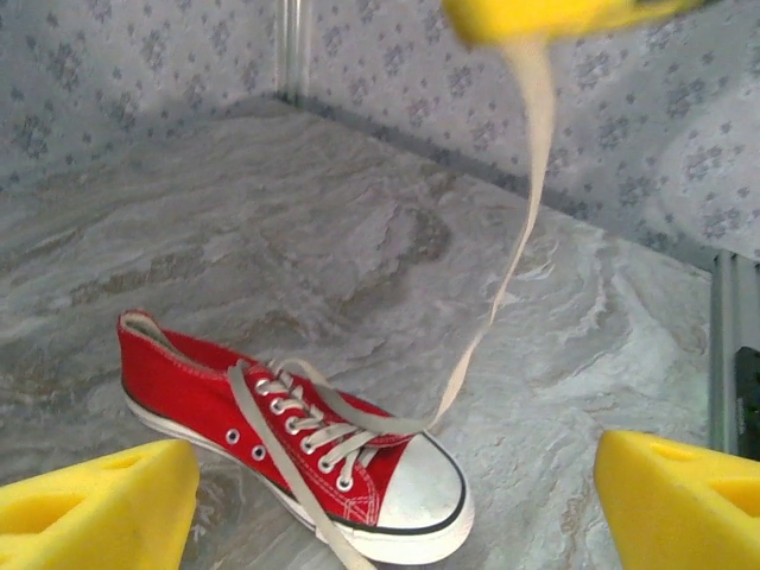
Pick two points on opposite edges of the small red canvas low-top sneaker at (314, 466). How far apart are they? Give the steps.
Actual size ≈ 23.5 cm
Endpoints: (123, 378), (466, 536)
Size in the image = √((466 - 123)² + (536 - 378)²) = 378 px
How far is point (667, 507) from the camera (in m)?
0.07
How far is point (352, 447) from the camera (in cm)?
28.1
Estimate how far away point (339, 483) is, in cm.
26.8
